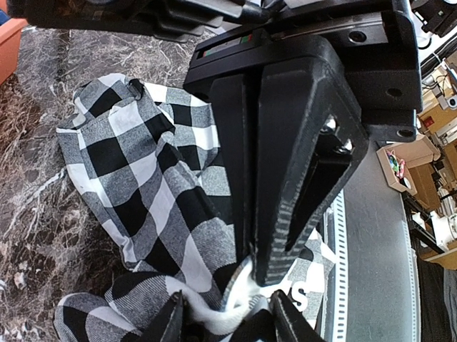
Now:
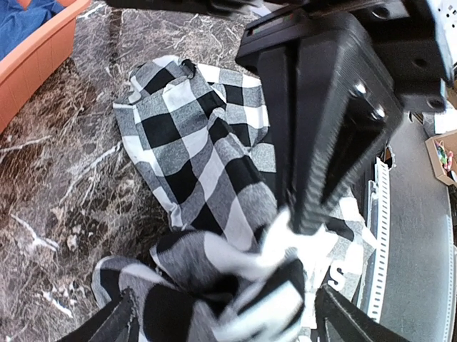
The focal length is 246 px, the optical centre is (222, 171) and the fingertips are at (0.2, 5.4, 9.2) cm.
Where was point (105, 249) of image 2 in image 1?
[54, 286]
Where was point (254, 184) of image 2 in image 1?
[208, 220]
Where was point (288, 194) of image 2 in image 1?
[249, 246]
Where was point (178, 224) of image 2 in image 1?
[132, 259]
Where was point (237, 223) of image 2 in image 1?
[194, 262]
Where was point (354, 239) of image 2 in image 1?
[314, 259]
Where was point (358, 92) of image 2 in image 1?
[328, 128]
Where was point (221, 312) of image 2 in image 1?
out of view
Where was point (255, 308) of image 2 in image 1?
out of view
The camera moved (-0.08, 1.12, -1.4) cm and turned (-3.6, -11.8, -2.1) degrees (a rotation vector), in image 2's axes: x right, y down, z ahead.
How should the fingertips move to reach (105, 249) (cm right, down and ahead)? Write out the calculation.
Same point in image 1: (54, 286)
Lens distortion: too large to triangulate
Estimated depth ≈ 22.7 cm
Right of the camera ≈ -12.2 cm
Down from the camera ≈ 8.0 cm
Offset = (right, down, depth) - fingertips = (-12.2, 8.0, 22.7) - (0.2, 5.4, 9.2) = (-12.4, 2.6, 13.5) cm
If I closed now, would that point be between the fingertips? no
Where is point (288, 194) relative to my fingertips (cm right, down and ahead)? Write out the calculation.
Same point in image 1: (249, 246)
Lens distortion: small
Without the rotation = (249, 246) rotated by (3.6, 11.8, 2.1) degrees = (299, 234)
Shift in y = 234 - 194 = 40 px
Pixels from centre = 234 - 171 = 63 px
Depth = (focal length · move down - pixels from centre · move ahead) / shift = (246 · 1.12 - 63 · (-1.4)) / 40 = (275.52 - (-88.2)) / 40 = 363.72 / 40 = 9.1 cm
Right of the camera = (x - centre x) · depth / focal length = (288 - 222) · 9.1 / 246 = 2.4 cm
Down from the camera = (y - centre y) · depth / focal length = (194 - 171) · 9.1 / 246 = 0.9 cm
Offset = (right, down, depth) - fingertips = (2.4, 0.9, 9.1) - (0.2, 5.4, 9.2) = (2.2, -4.5, -0.1) cm
If I closed now, would that point be between the fingertips? no
